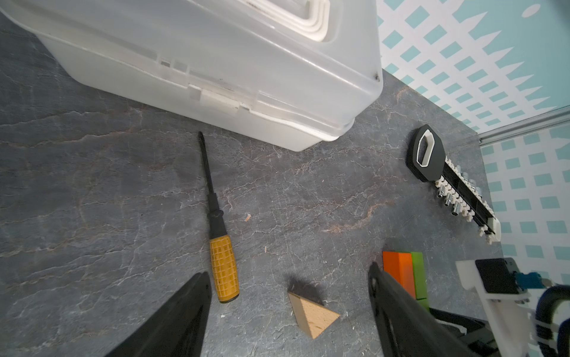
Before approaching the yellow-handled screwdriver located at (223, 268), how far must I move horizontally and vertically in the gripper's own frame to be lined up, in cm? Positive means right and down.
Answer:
-5.9, 6.8
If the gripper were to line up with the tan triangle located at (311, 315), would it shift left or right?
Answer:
right
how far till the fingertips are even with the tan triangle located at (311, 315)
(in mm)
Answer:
60
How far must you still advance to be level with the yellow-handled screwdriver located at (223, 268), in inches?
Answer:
2.6
